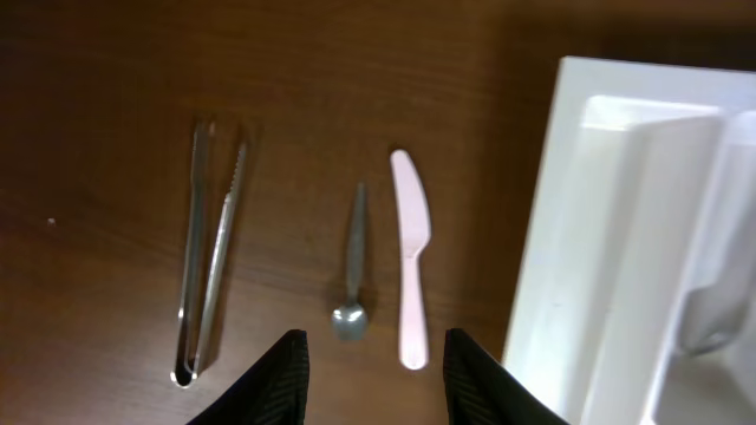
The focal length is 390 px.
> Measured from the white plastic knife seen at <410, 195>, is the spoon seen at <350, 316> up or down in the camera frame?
down
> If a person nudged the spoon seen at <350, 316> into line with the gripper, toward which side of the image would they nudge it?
right
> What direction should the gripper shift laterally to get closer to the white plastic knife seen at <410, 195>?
right
